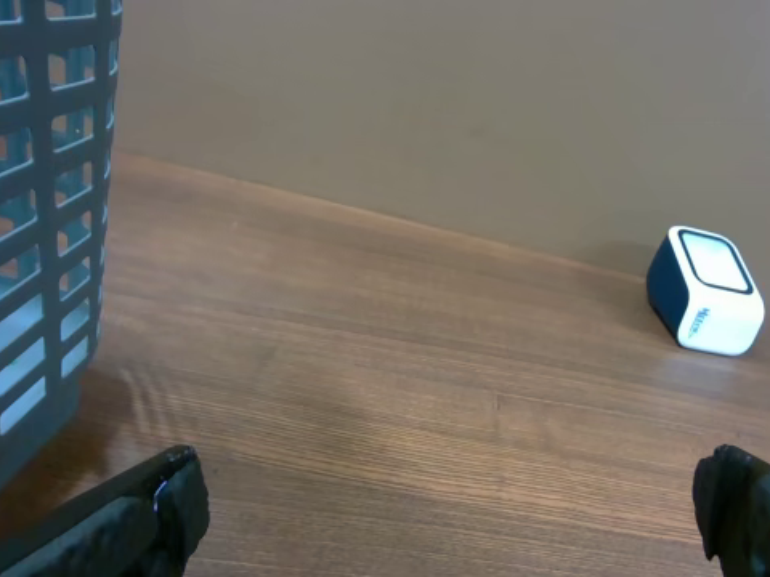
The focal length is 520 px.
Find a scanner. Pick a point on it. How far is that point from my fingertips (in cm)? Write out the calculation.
Where the fingertips would meet: pixel (453, 473), depth ≈ 9.5 cm
Scanner: pixel (706, 289), depth ≈ 51.5 cm
Ahead = object depth - fingertip depth = 51.5 - 9.5 = 42.0 cm
Right of the fingertips ≈ 24.6 cm
Down from the fingertips ≈ -3.4 cm
Distance = √(ahead² + right² + down²) = √(42.0² + 24.6² + (-3.4)²) = 48.8 cm
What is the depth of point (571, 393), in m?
0.416
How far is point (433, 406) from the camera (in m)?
0.362
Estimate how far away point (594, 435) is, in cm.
37.9
